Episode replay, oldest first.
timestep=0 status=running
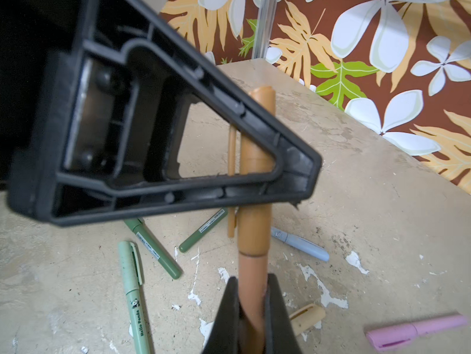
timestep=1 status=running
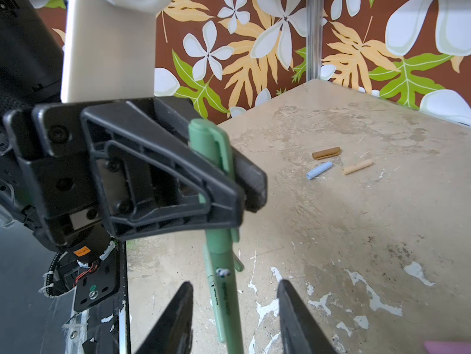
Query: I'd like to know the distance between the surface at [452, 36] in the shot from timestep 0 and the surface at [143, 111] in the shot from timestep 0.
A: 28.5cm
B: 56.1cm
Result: B
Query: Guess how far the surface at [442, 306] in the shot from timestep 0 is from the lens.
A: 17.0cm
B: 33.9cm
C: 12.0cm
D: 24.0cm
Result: D
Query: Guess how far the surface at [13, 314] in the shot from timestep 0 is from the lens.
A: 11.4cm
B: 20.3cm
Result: B
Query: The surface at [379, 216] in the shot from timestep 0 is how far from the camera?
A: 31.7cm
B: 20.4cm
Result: A
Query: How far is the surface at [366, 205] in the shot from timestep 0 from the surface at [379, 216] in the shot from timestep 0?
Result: 2.4cm
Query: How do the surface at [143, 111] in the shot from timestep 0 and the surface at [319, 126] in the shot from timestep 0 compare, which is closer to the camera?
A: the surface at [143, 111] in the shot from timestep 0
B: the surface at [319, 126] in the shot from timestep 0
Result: A
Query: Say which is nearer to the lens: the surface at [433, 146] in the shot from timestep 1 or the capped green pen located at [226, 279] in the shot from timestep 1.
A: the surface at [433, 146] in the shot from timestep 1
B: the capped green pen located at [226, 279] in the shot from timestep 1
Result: B
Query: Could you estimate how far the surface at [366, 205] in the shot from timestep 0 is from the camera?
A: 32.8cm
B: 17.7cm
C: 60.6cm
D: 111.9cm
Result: A
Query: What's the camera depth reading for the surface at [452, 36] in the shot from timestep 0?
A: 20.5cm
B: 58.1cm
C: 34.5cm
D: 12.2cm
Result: C
